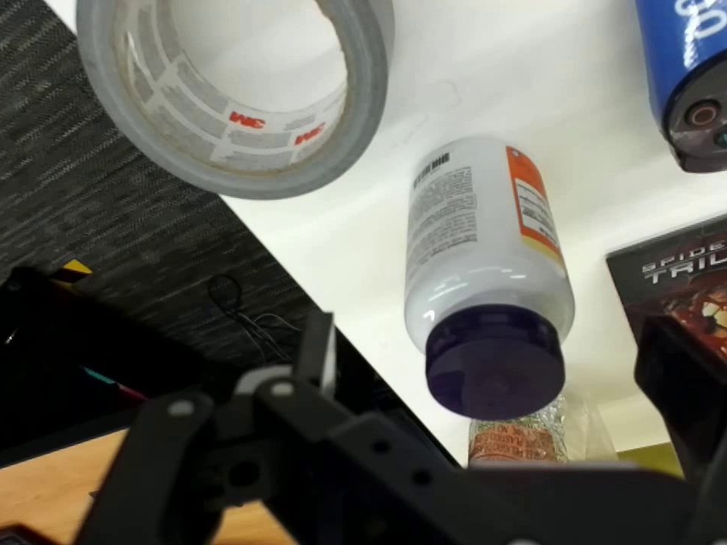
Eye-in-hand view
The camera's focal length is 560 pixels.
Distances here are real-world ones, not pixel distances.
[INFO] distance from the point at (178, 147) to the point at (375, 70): 0.083 meters
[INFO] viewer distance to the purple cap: 0.180 meters
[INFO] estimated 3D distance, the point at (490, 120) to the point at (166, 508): 0.206 meters
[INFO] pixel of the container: (478, 234)
